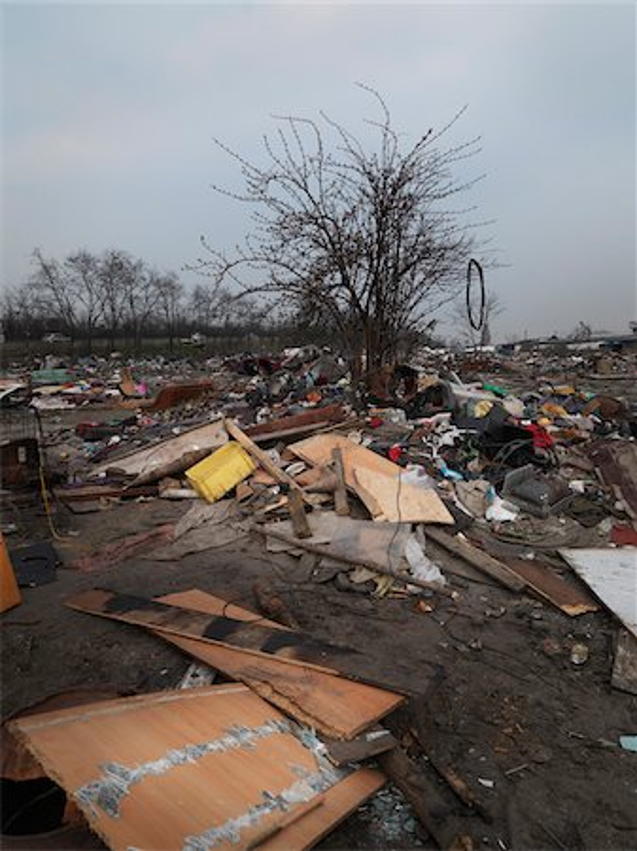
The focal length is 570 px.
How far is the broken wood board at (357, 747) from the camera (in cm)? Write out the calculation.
Opposite edges: (328, 758), (396, 739)
True size ≈ 28.7 cm
Apparent size = √((396 - 328)² + (758 - 739)²) = 71 px
Distance = focal length · true size / apparent size = 570 · 28.7 / 71 = 230.4 cm
